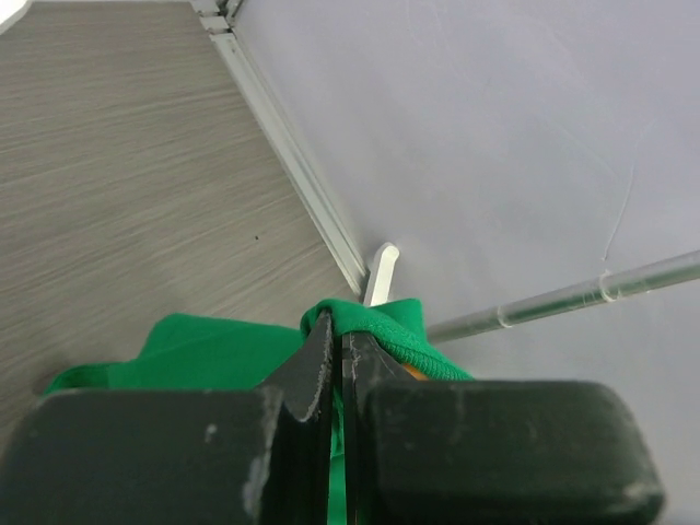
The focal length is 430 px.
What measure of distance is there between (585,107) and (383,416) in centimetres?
52.2

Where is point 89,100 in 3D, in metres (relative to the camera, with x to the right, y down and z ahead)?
(-0.310, -0.195, 0.503)

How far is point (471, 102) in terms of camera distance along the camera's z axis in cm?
52.9

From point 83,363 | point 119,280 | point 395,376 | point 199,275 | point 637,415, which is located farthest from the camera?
point 637,415

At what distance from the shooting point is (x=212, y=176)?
22.56 inches

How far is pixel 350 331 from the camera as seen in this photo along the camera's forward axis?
0.400 ft

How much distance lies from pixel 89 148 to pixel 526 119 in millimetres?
507

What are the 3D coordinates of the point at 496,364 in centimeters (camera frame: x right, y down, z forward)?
(23.3, 16.0, 68.7)

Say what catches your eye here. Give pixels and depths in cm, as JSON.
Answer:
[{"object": "green hem", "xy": [377, 319], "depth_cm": 13.7}]

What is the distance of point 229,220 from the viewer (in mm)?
569

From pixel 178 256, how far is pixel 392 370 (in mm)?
475

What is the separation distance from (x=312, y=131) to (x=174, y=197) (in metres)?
0.276

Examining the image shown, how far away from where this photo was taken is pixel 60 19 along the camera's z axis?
0.512 m

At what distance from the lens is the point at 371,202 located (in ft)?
2.302

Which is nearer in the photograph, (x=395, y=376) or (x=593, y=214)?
(x=395, y=376)

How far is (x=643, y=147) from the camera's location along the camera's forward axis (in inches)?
17.29

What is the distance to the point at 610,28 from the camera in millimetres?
415

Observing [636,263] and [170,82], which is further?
[170,82]
